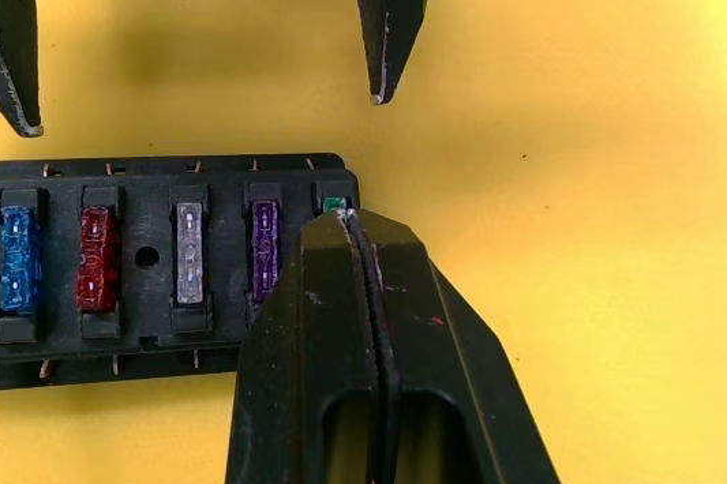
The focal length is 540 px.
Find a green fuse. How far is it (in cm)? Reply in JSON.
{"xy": [332, 203], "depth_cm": 11.0}
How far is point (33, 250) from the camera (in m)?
0.100
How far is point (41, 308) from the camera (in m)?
0.100
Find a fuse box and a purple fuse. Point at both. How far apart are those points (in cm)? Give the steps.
Fuse box: at (68, 271), depth ≈ 10.2 cm
Purple fuse: at (265, 210), depth ≈ 10.5 cm
Offset in the image plane ≈ 4.0 cm
Depth offset = 10.5 − 10.2 = 0.3 cm
Total distance = √(offset in the image plane² + depth offset²) = √(4.0² + 0.3²) = 4.0 cm
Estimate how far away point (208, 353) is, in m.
0.117
